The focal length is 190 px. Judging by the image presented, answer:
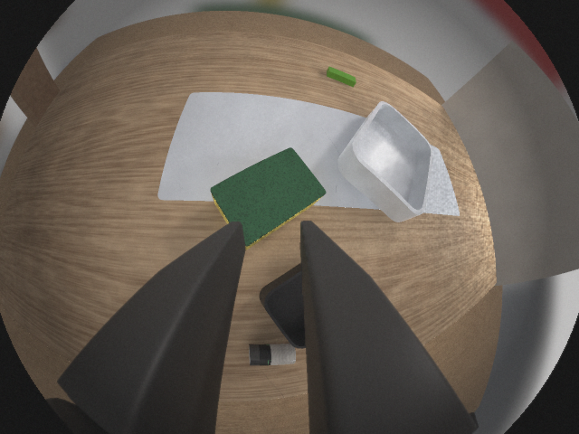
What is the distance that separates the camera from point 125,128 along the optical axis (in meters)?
0.208

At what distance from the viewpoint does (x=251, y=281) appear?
0.671ft

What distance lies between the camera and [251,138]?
0.256 meters

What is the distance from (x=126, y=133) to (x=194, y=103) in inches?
5.06

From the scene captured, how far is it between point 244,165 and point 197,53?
36.0 cm

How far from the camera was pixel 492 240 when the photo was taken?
41.8 cm

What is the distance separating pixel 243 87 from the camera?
0.937 ft

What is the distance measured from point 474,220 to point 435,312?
0.361 m

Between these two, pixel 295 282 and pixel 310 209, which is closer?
pixel 295 282

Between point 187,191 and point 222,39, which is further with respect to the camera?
point 222,39

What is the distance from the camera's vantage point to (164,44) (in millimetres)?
286

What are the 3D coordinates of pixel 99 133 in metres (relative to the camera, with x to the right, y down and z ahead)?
(-0.340, -0.149, 0.191)

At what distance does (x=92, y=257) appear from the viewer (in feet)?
0.496

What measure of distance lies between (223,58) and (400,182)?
45.9 centimetres

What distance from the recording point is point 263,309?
0.199m

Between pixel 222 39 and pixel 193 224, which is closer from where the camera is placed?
pixel 193 224

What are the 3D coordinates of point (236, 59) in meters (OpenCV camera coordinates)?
(-0.119, -0.354, 0.310)
